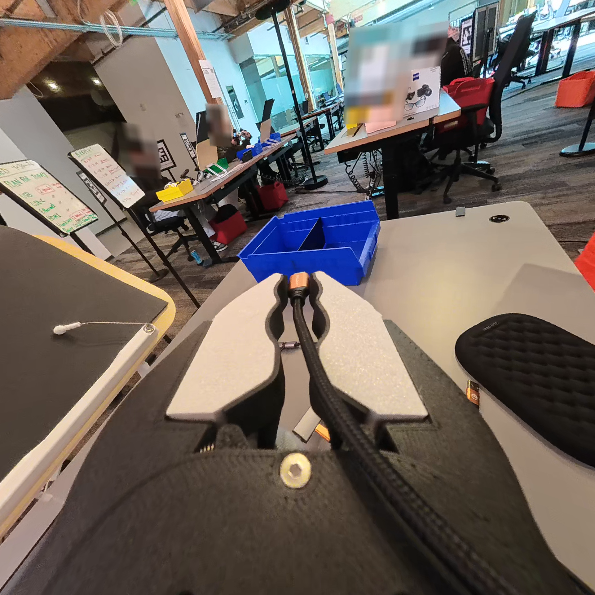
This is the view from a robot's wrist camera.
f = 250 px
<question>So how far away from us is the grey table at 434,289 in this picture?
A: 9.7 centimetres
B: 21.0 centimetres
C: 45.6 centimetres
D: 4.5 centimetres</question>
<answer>C: 45.6 centimetres</answer>
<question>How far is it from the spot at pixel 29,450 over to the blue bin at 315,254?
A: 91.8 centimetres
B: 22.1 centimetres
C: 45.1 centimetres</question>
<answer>C: 45.1 centimetres</answer>
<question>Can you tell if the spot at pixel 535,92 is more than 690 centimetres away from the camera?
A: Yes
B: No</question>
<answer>B: No</answer>
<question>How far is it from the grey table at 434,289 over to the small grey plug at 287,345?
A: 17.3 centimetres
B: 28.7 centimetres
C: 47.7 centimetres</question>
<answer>B: 28.7 centimetres</answer>
